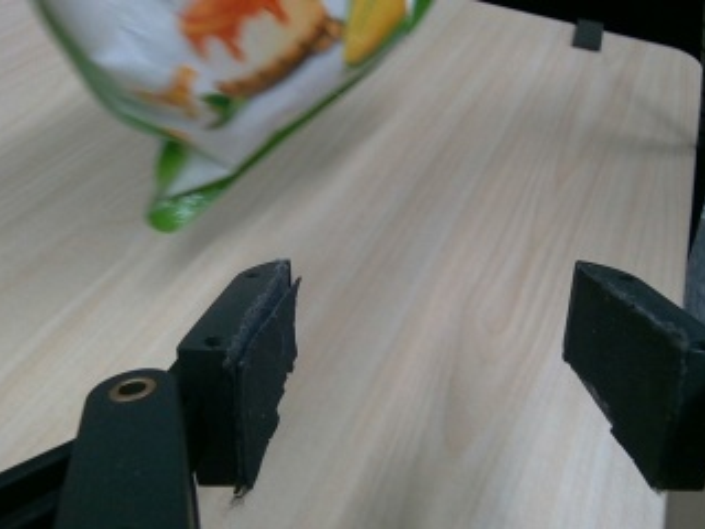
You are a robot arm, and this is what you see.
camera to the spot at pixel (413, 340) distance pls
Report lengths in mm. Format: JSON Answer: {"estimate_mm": 188}
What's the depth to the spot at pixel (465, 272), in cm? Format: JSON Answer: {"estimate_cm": 21}
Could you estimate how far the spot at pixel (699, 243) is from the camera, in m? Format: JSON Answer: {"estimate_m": 1.07}
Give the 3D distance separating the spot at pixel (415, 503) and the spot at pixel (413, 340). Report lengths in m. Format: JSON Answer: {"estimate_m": 0.06}
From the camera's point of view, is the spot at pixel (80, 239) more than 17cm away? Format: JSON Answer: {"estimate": true}
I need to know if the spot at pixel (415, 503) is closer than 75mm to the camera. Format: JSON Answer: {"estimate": false}
